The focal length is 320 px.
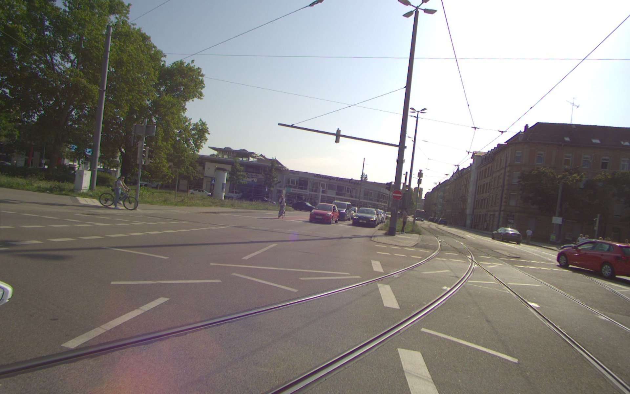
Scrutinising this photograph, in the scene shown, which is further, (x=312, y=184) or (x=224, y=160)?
(x=312, y=184)

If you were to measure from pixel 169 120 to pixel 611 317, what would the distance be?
39.4 metres

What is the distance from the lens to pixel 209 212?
19509 mm

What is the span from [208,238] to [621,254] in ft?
49.7

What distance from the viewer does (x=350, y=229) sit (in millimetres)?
19263

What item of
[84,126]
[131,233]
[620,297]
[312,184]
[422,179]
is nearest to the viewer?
[131,233]

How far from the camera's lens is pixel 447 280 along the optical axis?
25.1 ft

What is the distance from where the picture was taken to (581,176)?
41978 millimetres

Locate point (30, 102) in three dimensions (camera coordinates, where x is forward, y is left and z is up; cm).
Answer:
(2719, 2399, 836)

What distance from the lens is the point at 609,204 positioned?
43595 mm

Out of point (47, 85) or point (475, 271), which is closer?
point (475, 271)

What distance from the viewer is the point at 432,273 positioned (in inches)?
321

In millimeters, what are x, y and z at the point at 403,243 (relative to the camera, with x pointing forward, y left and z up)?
(14403, -3883, -1630)

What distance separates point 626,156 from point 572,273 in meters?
54.5

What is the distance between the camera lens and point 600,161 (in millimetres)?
51413

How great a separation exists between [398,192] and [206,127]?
3169cm

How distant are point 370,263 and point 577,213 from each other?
177ft

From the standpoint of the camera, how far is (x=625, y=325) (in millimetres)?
5807

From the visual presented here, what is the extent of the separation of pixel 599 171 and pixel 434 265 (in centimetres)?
5906

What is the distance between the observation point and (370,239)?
571 inches

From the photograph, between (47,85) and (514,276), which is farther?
(47,85)

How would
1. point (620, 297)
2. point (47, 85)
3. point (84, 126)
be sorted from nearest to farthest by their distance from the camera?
1. point (620, 297)
2. point (47, 85)
3. point (84, 126)

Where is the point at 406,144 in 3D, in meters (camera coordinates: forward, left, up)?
(19.63, -5.47, 3.55)
